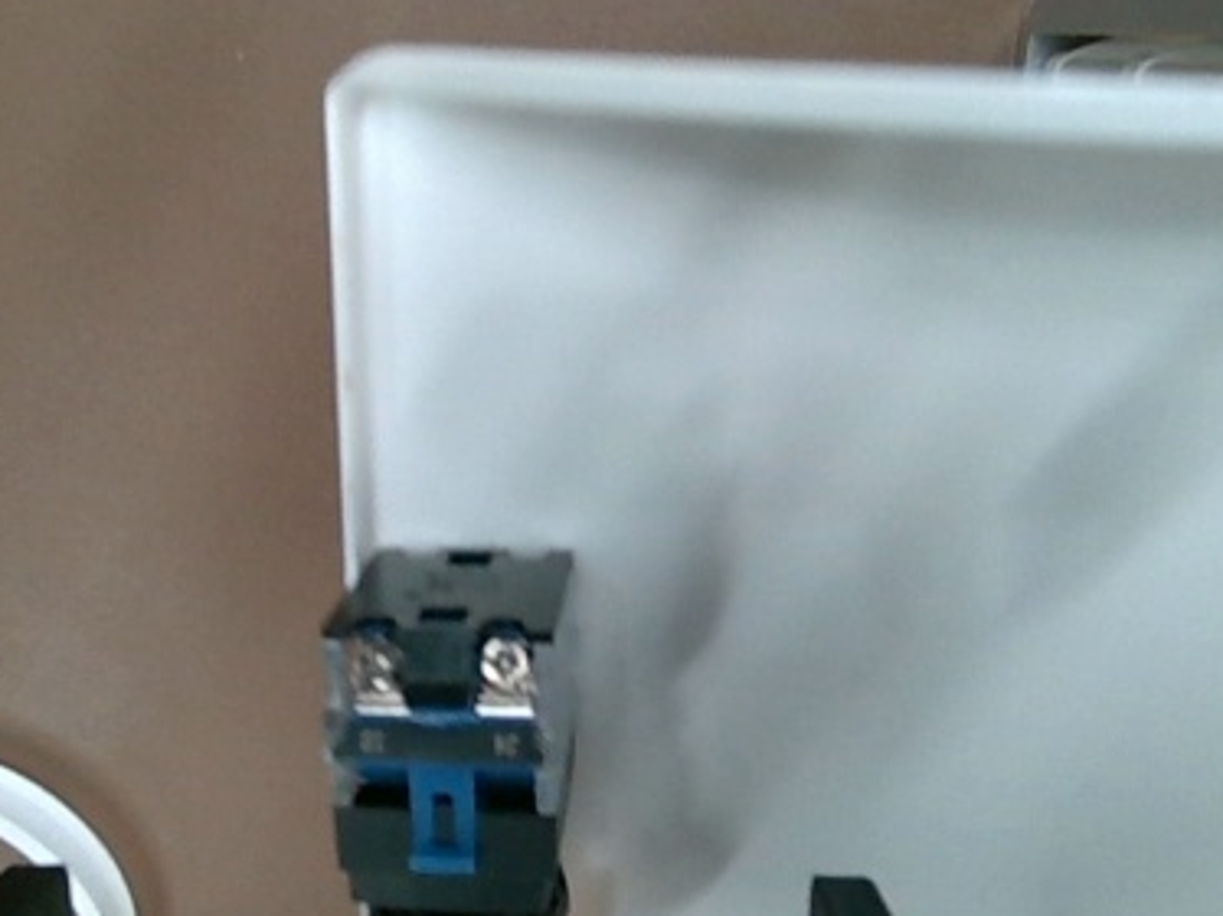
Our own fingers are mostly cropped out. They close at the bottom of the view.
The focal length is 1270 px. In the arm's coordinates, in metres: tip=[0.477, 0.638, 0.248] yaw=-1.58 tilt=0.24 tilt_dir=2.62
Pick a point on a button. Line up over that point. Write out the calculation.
Button: at (449, 878)
Spot straight below the gripper: (457, 885)
Error right in the image ≈ -0.001 m
Error up in the image ≈ 0.001 m
Image right, in the arm's axes = (cos(yaw), sin(yaw)) = (cos(-1.58), sin(-1.58)) = (-0.009, -1.000)
Image up, in the arm's axes = (-sin(yaw), cos(yaw)) = (1.000, -0.009)
Move = error right * image right + error up * image up = -0.001 * (-0.009, -1.000) + 0.001 * (1.000, -0.009) = (0.001, 0.001) m
Goal = tip + move = (0.477, 0.638) + (0.001, 0.001) = (0.478, 0.639) m
Length of the move = sqrt(0.001^2 + 0.001^2) = 0.001 m
Already lined up (within 0.02 m)? 0.001 < 0.02, so yes
